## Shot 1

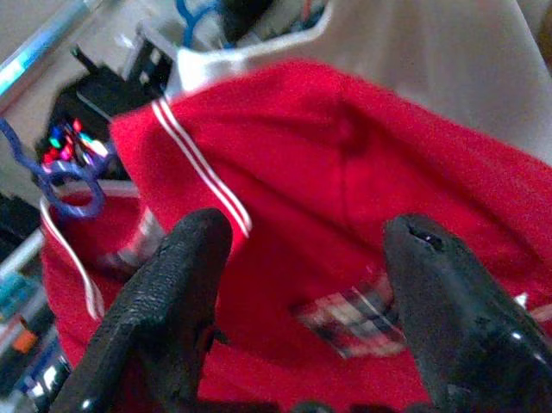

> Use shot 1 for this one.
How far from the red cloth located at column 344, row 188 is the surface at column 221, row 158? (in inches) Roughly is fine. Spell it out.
three inches
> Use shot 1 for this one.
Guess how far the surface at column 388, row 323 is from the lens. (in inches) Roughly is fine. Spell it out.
nine inches
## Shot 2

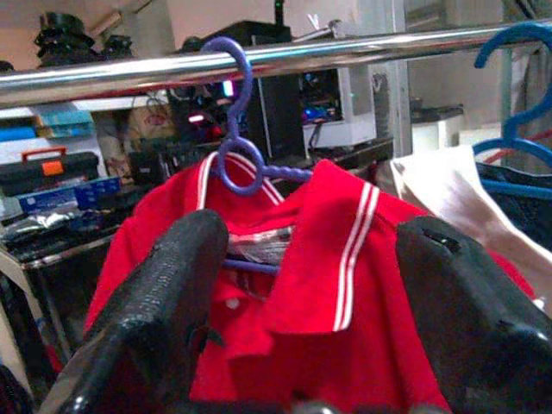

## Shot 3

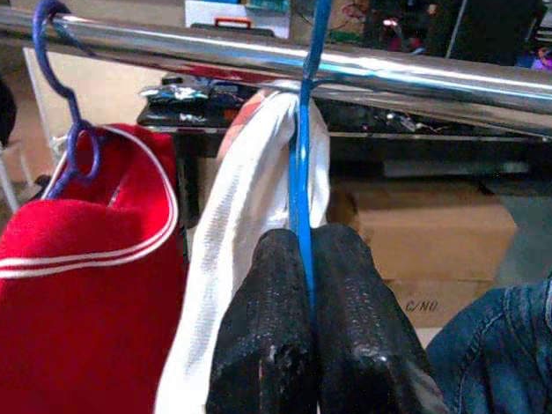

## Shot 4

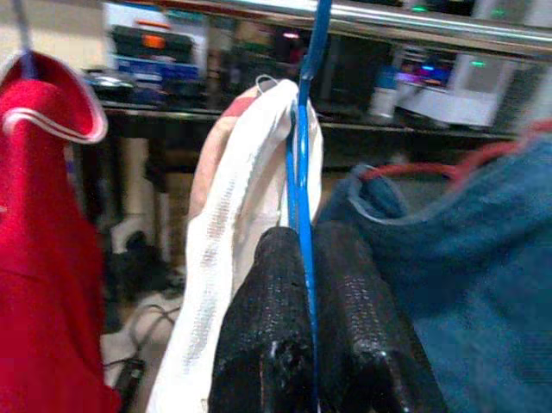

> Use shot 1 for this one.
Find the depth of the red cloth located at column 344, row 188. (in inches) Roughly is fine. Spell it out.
seven inches
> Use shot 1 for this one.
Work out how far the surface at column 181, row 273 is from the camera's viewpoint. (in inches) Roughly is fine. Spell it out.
three inches
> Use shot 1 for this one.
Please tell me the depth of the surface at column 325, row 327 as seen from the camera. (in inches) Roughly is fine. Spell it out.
ten inches
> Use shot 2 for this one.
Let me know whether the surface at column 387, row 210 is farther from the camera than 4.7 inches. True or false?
true
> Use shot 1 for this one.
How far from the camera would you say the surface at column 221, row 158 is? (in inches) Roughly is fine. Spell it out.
seven inches
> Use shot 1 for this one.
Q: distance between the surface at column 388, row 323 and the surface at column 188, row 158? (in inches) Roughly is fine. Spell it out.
seven inches
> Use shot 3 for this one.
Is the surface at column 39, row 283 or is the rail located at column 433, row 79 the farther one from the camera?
the surface at column 39, row 283
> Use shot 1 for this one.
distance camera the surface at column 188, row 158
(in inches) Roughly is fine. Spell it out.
seven inches
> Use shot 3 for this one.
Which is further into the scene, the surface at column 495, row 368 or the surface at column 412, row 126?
the surface at column 412, row 126
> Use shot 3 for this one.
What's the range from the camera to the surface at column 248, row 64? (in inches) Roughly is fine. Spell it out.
six inches
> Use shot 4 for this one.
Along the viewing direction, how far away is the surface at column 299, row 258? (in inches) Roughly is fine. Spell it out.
three inches
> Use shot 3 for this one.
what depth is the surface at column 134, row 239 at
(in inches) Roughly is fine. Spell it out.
ten inches
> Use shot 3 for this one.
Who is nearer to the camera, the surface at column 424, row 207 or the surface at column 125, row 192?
the surface at column 125, row 192
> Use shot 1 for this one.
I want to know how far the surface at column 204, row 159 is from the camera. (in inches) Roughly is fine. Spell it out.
seven inches
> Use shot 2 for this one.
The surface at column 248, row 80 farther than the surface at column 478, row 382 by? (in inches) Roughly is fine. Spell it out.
six inches
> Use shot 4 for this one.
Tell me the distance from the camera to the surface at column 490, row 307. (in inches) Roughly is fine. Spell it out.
ten inches
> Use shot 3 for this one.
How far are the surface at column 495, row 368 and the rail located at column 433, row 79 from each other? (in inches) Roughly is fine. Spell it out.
ten inches
